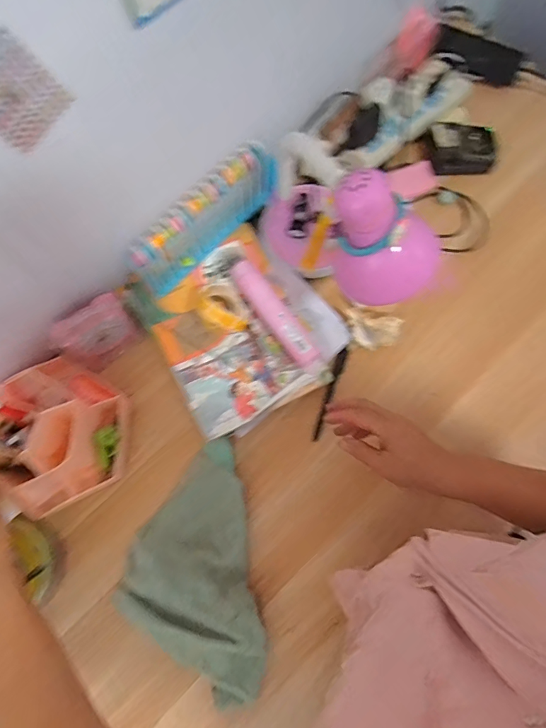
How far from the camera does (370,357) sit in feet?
2.053

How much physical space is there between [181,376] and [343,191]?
31.4cm

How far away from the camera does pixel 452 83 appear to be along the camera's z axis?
2.283ft

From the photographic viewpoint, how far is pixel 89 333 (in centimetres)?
57.5

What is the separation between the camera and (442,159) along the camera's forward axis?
678mm

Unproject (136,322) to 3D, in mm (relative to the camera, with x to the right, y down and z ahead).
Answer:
(-188, -57, 615)

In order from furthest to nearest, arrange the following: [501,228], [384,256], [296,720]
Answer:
[501,228] > [296,720] > [384,256]

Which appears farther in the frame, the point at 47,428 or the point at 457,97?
the point at 457,97

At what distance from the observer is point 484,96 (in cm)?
76.7

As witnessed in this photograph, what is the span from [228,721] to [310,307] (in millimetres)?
521

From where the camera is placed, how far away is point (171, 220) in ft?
1.778

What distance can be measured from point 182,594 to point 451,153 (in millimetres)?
709

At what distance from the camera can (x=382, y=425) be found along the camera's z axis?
47.5 centimetres

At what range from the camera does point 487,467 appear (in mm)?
433

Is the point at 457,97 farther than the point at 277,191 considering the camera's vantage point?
Yes

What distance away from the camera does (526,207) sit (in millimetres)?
889

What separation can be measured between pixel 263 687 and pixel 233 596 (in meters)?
0.127

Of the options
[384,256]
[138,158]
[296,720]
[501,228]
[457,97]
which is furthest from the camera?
[501,228]

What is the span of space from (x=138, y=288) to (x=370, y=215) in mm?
362

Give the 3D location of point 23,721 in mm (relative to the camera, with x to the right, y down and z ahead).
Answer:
(-167, 240, 299)

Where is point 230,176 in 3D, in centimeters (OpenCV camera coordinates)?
(-5.4, -23.7, 56.3)

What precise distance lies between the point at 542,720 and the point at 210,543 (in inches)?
16.19

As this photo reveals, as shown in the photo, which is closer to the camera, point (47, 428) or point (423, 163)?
point (47, 428)
